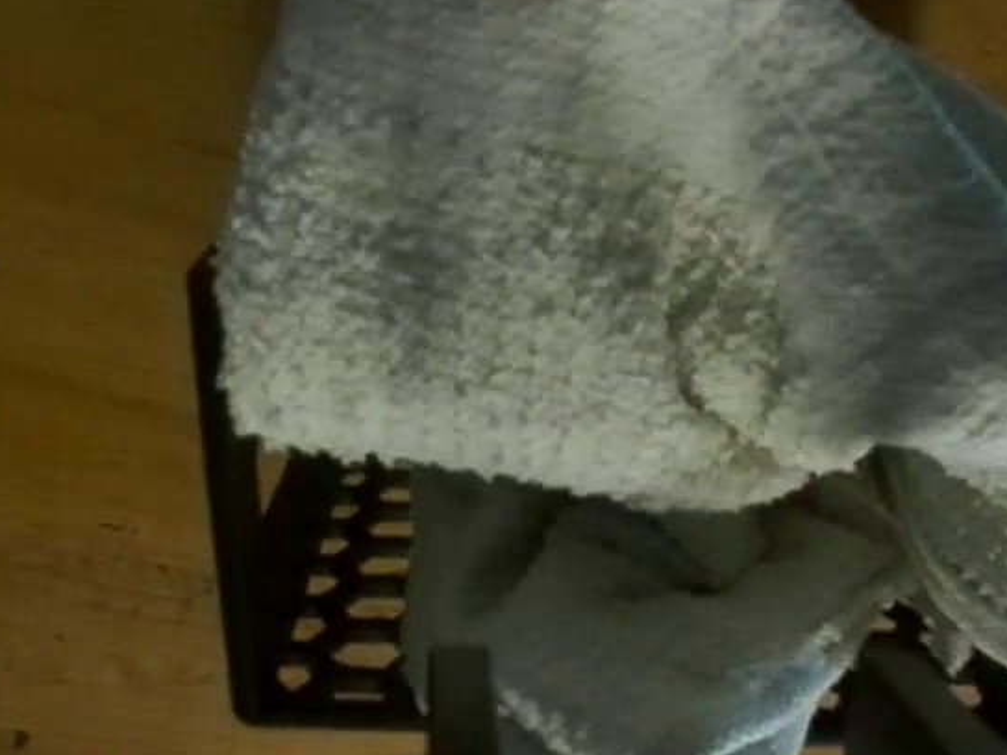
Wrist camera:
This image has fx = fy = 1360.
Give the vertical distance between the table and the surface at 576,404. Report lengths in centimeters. Its height is 15.4 cm.
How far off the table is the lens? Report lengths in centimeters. The camera is at 32.4 cm.
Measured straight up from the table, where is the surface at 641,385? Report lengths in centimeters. It's 15.4 cm up.
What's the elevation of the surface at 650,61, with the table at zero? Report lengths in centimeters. Its height is 15.6 cm.
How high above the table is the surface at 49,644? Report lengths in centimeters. It's 0.0 cm up.
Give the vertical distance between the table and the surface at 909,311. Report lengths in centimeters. Its height is 16.8 cm.
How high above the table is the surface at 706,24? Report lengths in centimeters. It's 15.8 cm up.
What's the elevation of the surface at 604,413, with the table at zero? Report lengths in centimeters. Its height is 15.4 cm.
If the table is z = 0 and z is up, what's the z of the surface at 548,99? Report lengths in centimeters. It's 15.5 cm up.
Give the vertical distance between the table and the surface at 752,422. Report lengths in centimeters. Its height is 15.7 cm.
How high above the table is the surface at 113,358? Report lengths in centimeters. It's 0.0 cm up.
